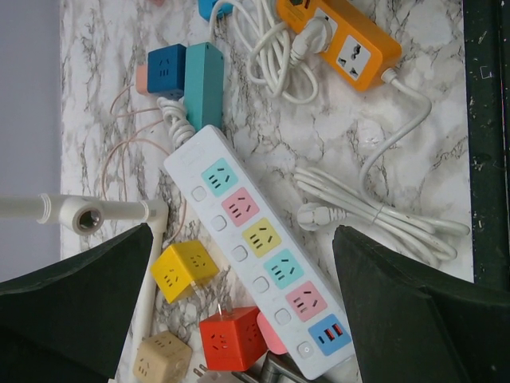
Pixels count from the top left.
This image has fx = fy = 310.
Input: If you measured the long white power strip at pixel (209, 214) with a tape, what would you get along its longest side?
Output: 0.297 m
Input: Find the true width of the long white power strip at pixel (209, 214).
Output: 0.076 m
Input: How far is the teal strip at pixel (205, 84) away from the long white power strip at pixel (209, 214)?
Output: 0.172 m
